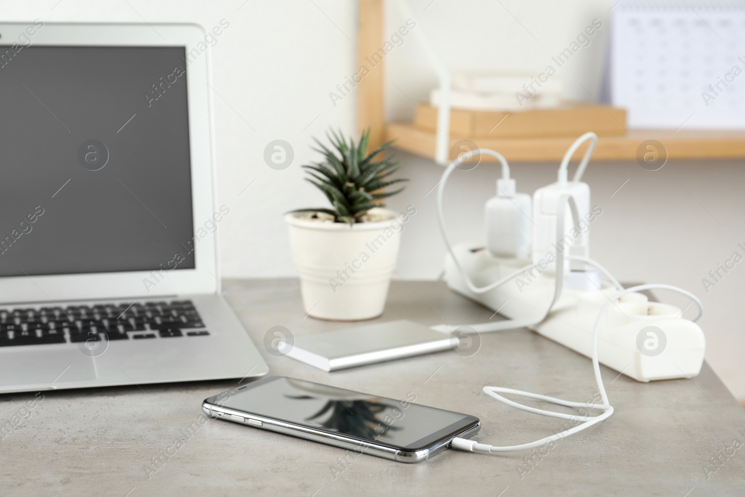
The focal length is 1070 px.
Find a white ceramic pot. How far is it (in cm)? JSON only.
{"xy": [344, 265], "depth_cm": 72.5}
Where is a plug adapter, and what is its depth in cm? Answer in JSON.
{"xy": [508, 222], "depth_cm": 77.3}
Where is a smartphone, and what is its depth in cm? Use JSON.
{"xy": [342, 418], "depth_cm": 55.9}
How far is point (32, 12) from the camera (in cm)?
96.1
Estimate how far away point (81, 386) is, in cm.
59.6
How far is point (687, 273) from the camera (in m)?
1.08
